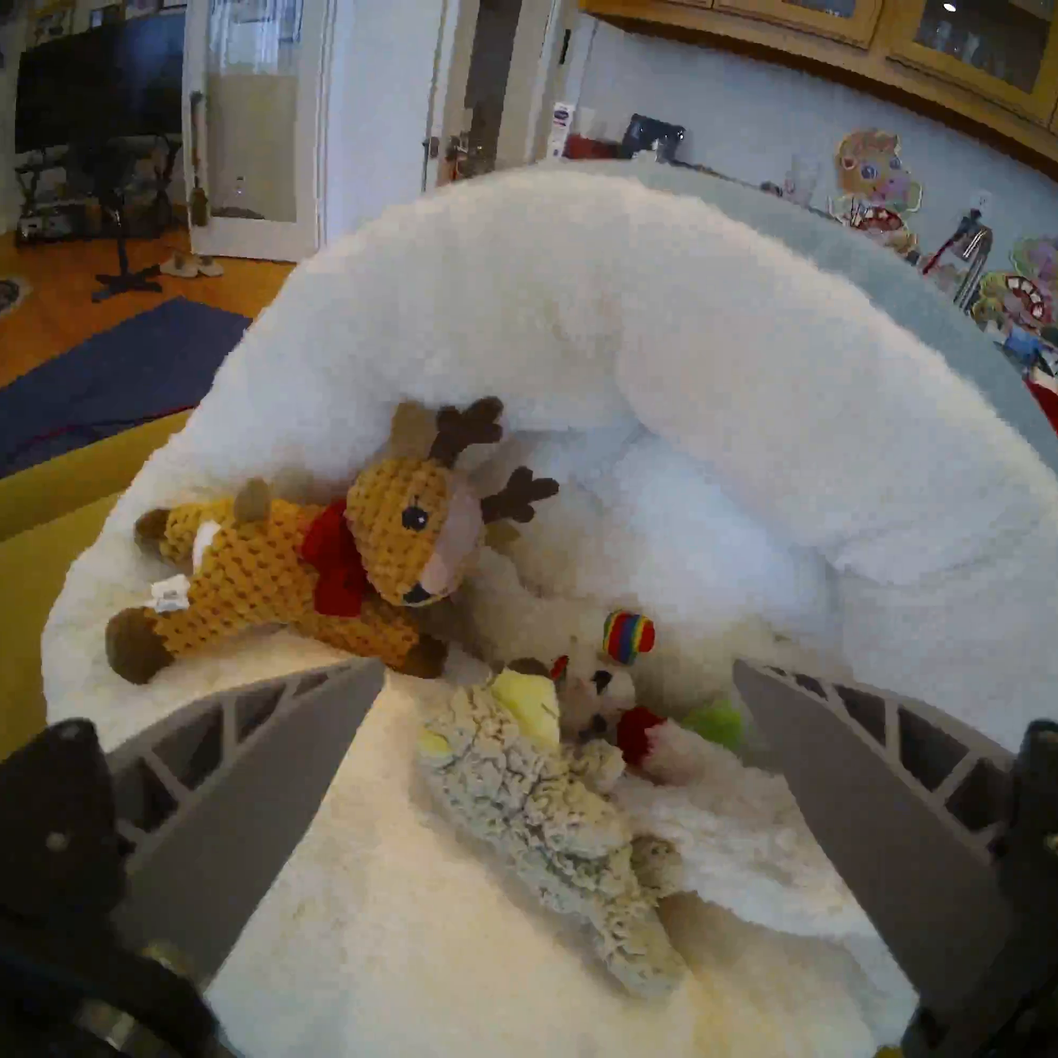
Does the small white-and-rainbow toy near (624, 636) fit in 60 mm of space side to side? yes
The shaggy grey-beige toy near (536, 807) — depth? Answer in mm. Its depth is about 180 mm.
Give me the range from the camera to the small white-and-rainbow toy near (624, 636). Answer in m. Its depth is about 0.308 m.
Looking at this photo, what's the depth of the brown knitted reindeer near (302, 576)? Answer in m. About 0.223 m from the camera.
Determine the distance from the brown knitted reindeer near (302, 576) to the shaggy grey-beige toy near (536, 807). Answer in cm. approx 13.8 cm
